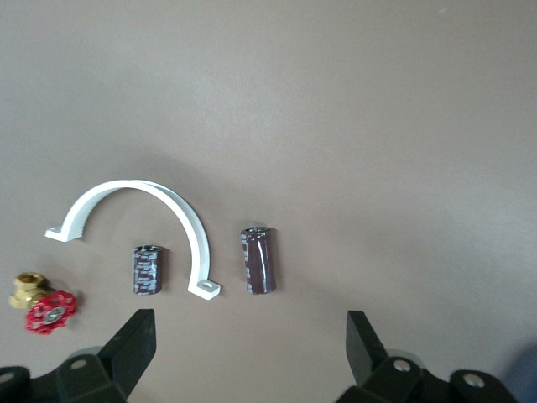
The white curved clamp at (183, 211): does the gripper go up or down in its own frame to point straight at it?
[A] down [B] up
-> [B]
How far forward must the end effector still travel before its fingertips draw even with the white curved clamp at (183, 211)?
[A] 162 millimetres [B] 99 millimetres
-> [A]
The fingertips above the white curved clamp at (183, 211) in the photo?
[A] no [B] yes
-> [A]
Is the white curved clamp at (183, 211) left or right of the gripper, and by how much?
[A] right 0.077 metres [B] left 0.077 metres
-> [B]
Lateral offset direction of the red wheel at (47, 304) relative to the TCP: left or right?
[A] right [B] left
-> [B]
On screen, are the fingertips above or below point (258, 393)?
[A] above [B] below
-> [A]
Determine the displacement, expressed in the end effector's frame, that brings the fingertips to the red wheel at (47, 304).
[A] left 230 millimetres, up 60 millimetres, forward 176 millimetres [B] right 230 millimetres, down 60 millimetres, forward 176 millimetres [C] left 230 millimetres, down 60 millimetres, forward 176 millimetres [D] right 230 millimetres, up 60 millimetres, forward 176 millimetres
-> [C]
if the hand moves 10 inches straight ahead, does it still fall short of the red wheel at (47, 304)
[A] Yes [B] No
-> [B]
